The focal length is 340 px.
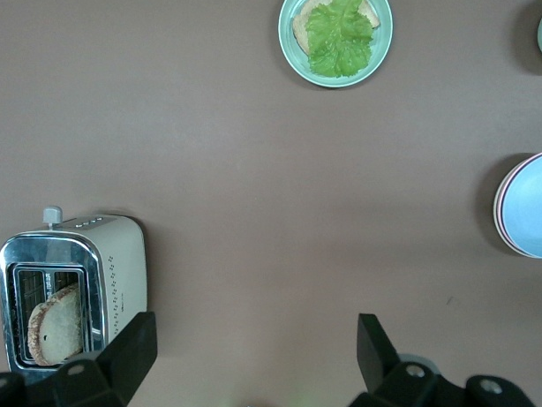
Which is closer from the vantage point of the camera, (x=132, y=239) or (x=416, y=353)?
(x=132, y=239)

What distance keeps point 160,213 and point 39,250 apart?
21.1 cm

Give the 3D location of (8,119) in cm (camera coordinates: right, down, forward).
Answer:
(-49.1, -15.7, 64.6)

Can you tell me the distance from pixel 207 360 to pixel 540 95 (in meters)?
0.823

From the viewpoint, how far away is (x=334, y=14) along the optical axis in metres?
0.576

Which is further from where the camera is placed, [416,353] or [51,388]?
[416,353]

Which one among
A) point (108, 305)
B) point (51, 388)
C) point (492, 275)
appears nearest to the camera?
point (51, 388)

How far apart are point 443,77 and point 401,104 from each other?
9.1 cm

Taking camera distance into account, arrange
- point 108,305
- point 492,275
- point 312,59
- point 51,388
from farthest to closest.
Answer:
point 492,275, point 312,59, point 108,305, point 51,388

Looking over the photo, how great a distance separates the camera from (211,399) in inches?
27.91

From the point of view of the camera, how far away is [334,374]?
27.40 inches

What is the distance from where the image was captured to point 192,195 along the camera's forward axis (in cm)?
65.6

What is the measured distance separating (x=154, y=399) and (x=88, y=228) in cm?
41.2

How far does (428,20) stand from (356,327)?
0.597 meters

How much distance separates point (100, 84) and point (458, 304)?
31.92 inches

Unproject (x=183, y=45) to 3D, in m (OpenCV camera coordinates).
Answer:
(-0.160, -0.287, 0.623)

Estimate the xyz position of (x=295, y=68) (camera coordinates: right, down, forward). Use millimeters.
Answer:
(43, -239, 606)

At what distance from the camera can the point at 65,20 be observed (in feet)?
2.043

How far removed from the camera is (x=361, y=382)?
2.287ft

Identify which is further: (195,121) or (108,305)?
(195,121)

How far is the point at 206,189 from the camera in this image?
0.654m

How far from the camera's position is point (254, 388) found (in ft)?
2.309

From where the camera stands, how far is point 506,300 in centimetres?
66.9
